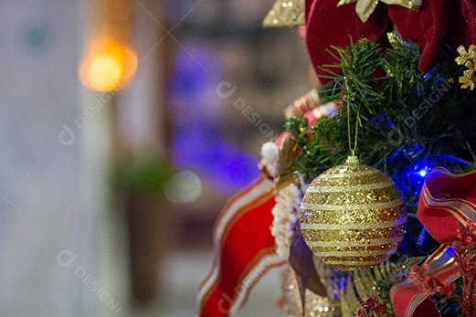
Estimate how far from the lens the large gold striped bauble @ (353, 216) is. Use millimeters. 1172 millimeters
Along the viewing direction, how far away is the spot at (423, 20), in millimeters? 1214 millimeters
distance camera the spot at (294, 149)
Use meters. 1.324 meters
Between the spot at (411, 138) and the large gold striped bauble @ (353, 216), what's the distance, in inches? 5.2 inches
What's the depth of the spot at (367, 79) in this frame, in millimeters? 1238 millimeters
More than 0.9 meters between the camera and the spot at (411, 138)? Yes
